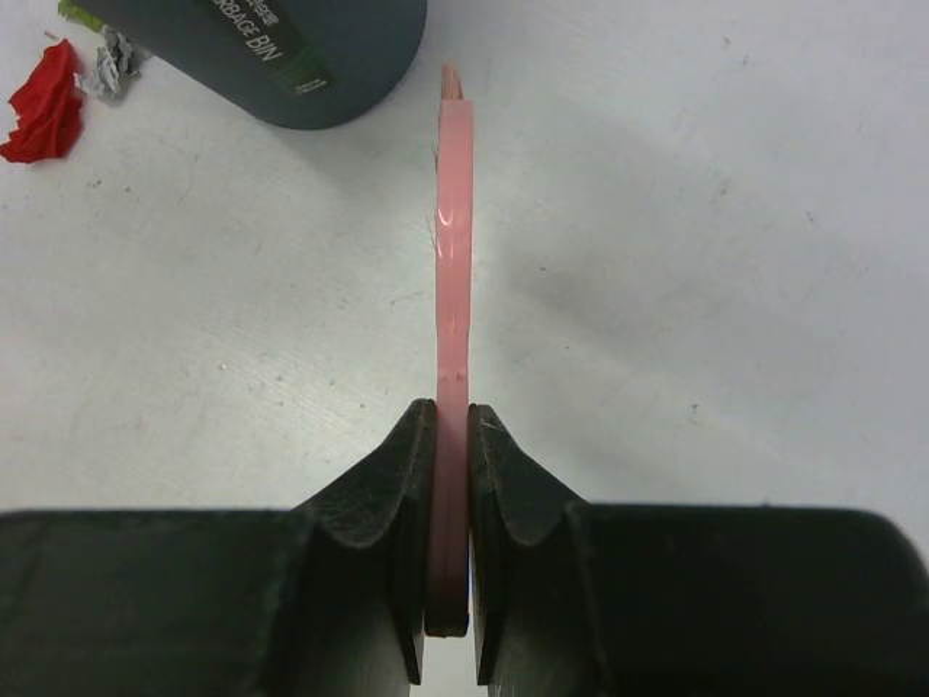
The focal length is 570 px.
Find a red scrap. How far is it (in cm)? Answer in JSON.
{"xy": [47, 102], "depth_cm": 39.2}
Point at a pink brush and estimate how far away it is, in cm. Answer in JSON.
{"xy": [446, 569], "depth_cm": 11.0}
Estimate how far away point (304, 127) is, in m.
0.371
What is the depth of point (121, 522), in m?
0.033
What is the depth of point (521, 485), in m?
0.089
